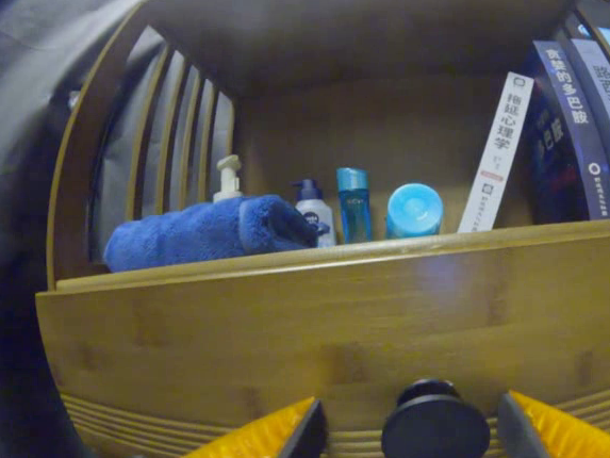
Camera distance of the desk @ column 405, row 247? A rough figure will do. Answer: 15cm
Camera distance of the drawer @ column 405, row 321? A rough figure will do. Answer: 14cm
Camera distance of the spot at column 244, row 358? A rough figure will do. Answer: 16cm
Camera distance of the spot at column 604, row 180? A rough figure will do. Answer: 24cm
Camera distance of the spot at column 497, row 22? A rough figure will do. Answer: 37cm
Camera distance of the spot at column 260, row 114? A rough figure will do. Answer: 62cm
